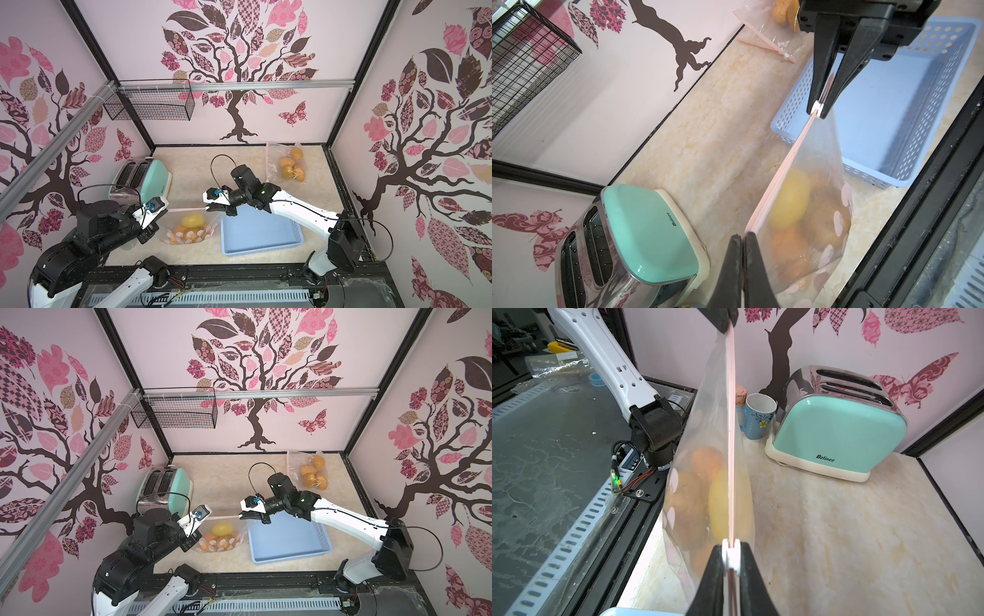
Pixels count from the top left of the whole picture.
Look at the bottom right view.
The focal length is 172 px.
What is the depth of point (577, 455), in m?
0.394
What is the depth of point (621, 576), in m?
0.277
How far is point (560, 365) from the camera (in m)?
0.532
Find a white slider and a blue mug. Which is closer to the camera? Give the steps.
White slider: at (732, 556), depth: about 8.3 cm
Blue mug: at (755, 415), depth: about 43.3 cm
Depths: 8.3 < 43.3
Answer: white slider
